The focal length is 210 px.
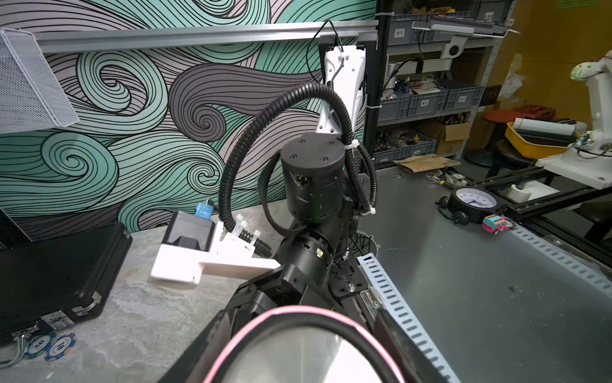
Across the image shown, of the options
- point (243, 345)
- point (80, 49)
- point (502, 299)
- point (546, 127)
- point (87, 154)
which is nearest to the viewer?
point (243, 345)

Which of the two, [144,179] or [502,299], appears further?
[144,179]

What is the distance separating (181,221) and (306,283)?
10.3cm

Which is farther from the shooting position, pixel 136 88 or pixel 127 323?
pixel 136 88

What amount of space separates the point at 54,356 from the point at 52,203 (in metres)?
0.395

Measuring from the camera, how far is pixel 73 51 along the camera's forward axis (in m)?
0.433

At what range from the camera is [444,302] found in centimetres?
38.4

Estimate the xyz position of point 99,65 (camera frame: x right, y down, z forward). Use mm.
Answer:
(-433, -260, 457)

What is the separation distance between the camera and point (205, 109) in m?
0.554

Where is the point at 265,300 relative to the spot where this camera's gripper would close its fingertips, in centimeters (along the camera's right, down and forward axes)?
(-2.8, 2.3, 6.6)

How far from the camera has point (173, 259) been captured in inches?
5.67

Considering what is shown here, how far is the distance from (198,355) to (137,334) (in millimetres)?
436

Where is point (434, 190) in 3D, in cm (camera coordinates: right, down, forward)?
(40.7, -1.5, 65.9)

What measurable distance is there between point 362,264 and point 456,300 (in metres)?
0.170

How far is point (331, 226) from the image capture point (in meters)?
0.230

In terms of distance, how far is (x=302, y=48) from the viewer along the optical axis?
0.540 metres

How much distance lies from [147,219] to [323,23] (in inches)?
27.81

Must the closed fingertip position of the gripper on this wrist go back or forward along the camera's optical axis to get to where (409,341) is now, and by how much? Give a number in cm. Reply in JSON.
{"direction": "back", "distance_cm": 2.2}

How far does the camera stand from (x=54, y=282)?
1.285 ft

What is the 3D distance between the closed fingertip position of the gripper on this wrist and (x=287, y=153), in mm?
131

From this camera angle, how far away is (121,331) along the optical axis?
14.98 inches

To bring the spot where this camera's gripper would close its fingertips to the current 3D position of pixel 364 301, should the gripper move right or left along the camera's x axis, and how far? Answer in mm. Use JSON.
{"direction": "right", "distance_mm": 113}

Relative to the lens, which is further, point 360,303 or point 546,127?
point 546,127

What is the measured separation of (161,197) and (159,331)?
0.377 meters

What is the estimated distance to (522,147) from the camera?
1058mm

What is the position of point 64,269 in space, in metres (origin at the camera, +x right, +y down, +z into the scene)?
(-0.462, 0.135, 0.415)

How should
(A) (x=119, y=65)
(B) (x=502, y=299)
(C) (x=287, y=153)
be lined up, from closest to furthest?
(C) (x=287, y=153) < (B) (x=502, y=299) < (A) (x=119, y=65)
